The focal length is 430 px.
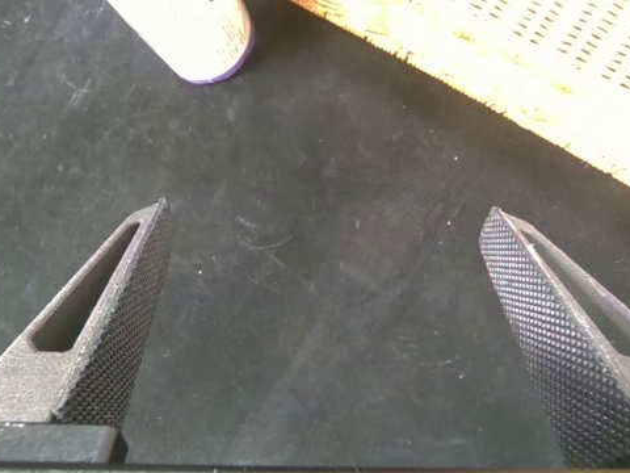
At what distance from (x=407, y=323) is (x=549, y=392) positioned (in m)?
0.170

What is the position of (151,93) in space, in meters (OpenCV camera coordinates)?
(-0.117, -0.102, 0.300)

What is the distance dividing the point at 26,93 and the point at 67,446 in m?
0.340

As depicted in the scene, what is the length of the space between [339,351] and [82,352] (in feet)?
0.664

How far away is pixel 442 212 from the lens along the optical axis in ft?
0.869

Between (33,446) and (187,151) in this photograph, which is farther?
(187,151)

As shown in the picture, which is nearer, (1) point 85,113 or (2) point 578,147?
(2) point 578,147

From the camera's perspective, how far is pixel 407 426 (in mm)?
259

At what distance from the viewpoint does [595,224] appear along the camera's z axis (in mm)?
250

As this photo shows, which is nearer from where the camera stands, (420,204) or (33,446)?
(33,446)

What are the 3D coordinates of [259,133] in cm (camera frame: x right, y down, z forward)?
(-3.8, -6.9, 28.6)

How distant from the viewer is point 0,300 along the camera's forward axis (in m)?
0.303

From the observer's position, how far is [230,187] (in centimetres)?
28.7

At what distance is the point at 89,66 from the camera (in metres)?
0.309

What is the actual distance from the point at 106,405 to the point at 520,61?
21.4 cm

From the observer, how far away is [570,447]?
87 mm

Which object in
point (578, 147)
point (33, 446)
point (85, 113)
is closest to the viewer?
point (33, 446)

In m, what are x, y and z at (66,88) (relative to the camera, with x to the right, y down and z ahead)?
(-0.186, -0.111, 0.310)

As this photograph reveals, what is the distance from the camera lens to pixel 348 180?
0.903ft

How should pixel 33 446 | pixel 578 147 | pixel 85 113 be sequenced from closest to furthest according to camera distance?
pixel 33 446, pixel 578 147, pixel 85 113

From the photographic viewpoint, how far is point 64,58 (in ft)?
1.024

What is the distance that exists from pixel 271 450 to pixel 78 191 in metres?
0.225
